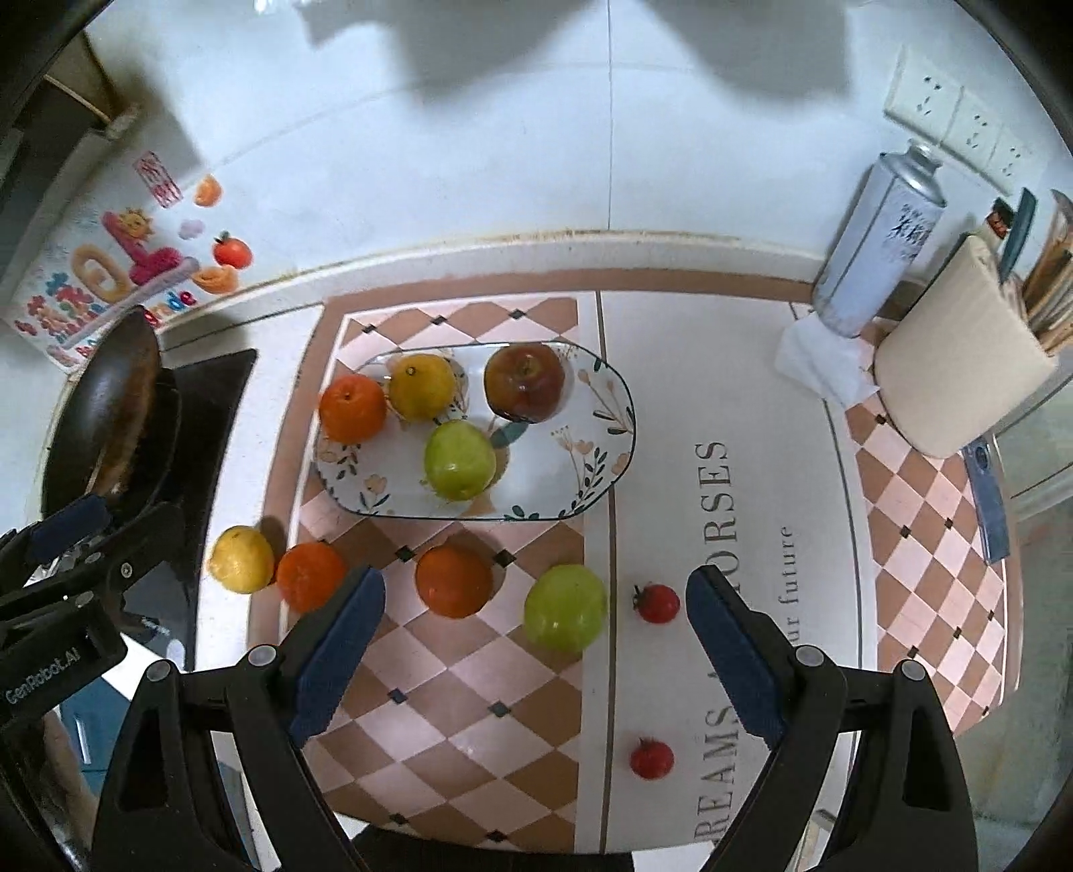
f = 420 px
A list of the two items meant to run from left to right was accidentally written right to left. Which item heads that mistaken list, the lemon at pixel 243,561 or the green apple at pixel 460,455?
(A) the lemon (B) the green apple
B
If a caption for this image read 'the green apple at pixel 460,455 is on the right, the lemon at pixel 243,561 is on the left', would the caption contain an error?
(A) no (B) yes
A
